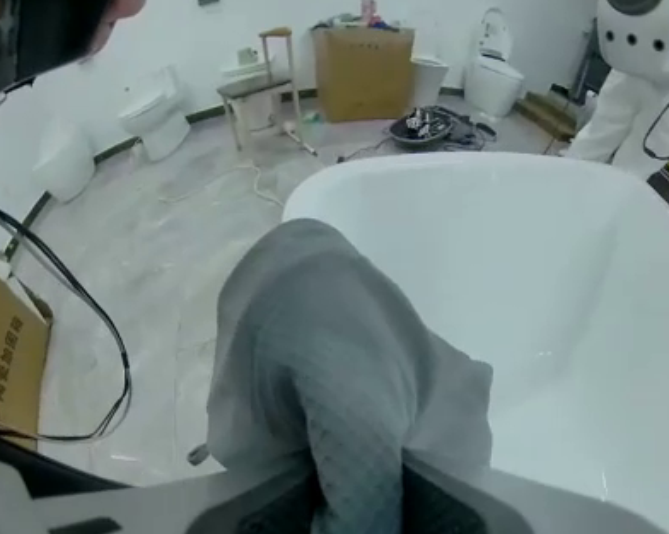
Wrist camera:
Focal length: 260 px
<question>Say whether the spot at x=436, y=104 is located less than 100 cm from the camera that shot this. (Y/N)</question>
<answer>N</answer>
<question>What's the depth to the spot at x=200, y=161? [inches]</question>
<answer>Roughly 71.7 in</answer>
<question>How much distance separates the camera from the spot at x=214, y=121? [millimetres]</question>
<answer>Roughly 2313 mm</answer>
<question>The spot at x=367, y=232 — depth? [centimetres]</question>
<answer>Roughly 30.9 cm</answer>
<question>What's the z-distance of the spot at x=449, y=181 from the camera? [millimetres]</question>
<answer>Roughly 301 mm</answer>
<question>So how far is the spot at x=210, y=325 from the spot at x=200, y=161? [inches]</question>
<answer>Roughly 55.6 in</answer>
